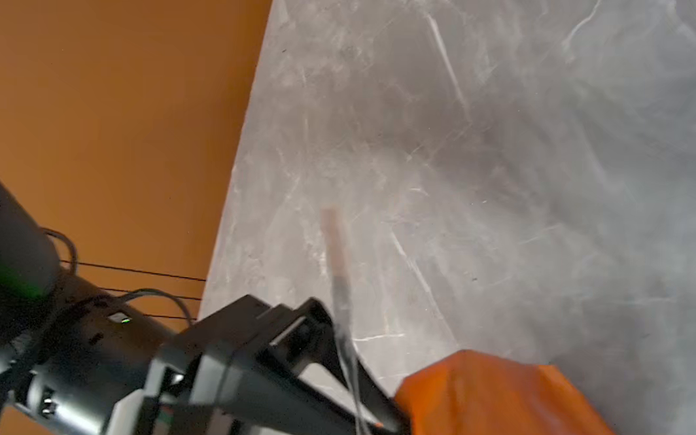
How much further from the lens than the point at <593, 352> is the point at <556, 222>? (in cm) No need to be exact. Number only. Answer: 4
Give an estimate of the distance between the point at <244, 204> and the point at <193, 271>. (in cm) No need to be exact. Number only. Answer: 20
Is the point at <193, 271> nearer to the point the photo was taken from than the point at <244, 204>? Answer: No.
